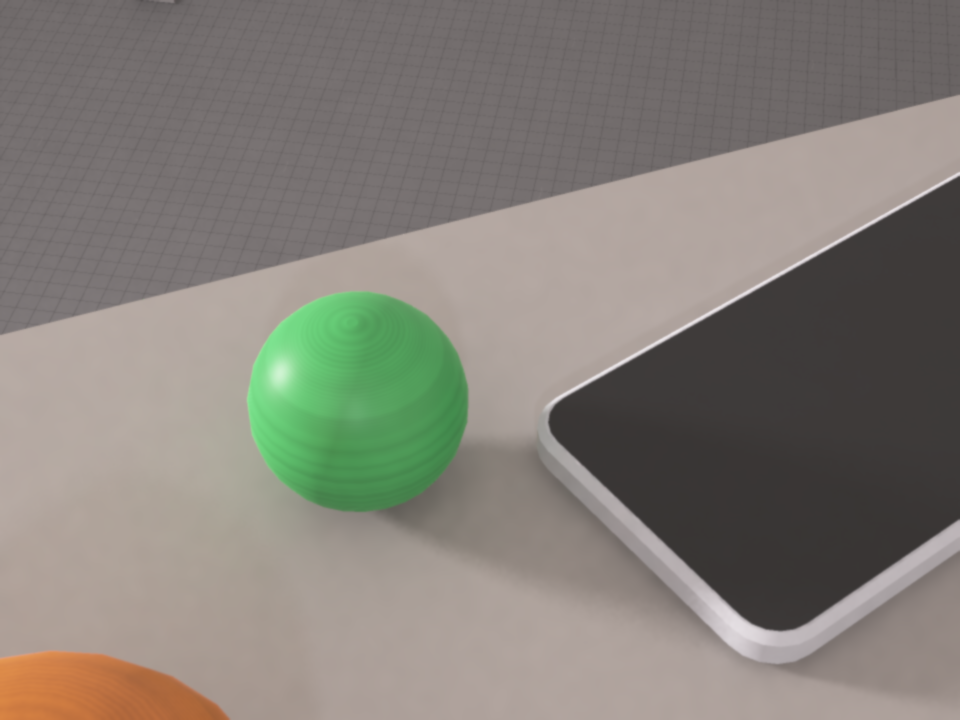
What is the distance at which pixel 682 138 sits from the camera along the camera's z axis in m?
2.080

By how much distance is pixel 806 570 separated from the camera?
0.296 m

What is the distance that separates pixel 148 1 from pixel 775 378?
2.088 metres

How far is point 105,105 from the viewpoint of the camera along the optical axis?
213.4cm

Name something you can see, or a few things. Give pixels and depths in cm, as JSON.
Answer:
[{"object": "ball", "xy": [358, 401], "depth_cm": 28.9}]

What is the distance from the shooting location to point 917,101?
2.130 m

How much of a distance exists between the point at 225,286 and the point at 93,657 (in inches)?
5.51

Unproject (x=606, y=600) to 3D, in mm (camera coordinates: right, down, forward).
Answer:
(22, 43, 302)

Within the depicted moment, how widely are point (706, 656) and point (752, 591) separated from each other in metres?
0.014

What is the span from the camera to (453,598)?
302mm

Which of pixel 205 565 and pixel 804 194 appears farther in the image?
pixel 804 194

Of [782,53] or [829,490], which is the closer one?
[829,490]

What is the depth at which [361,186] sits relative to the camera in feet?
6.626

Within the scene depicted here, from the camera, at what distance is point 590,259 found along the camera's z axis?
365 mm

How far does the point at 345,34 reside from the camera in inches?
88.14

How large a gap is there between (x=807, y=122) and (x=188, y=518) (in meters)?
1.871

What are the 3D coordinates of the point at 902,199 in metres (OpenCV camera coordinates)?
(0.094, -0.036, 0.378)
